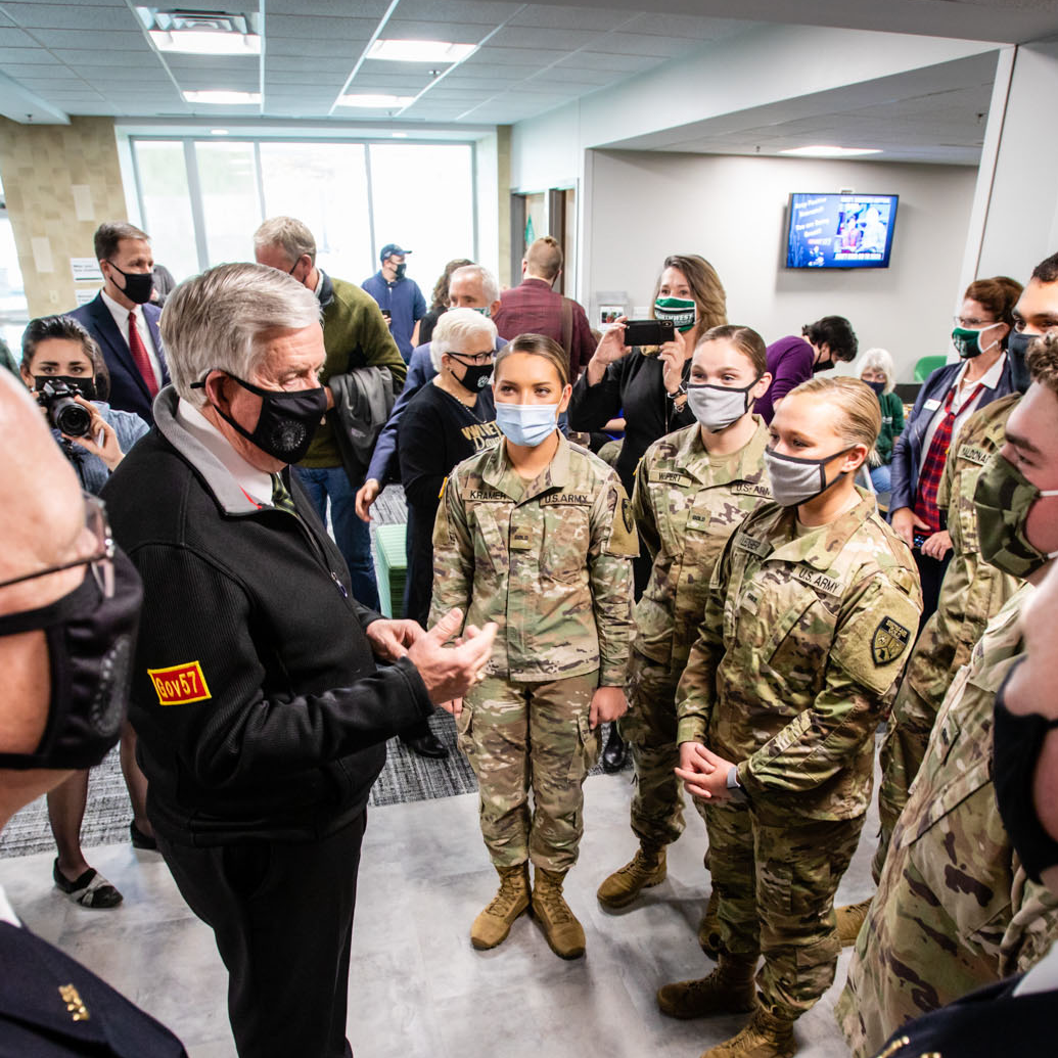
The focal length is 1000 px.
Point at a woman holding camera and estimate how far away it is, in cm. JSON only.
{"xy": [94, 463], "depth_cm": 289.9}
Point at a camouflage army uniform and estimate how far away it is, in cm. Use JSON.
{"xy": [793, 723], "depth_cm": 214.0}
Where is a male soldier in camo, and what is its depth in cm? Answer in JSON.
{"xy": [1020, 535], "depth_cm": 175.2}
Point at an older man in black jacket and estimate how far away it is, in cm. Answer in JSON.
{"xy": [270, 698], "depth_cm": 171.6}
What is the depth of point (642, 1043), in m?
2.55
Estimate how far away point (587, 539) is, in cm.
274.9
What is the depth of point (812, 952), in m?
2.35
